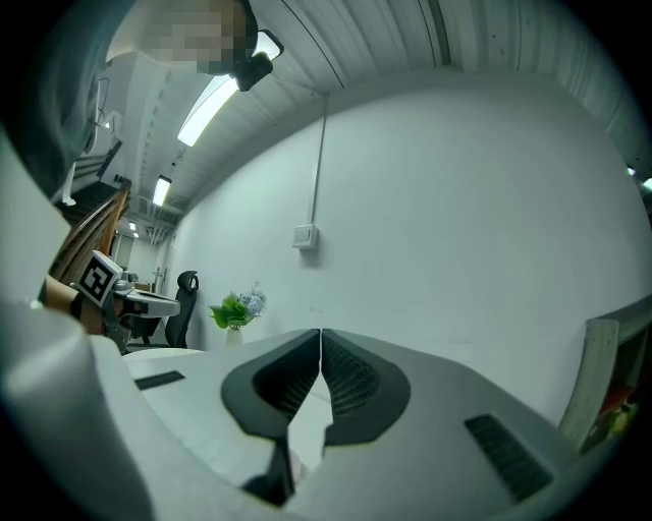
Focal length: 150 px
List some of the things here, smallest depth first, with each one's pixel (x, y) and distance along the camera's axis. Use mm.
- flower bouquet: [235, 312]; 452 mm
- white vase: [233, 338]; 468 mm
- white wall switch box: [306, 236]; 572 mm

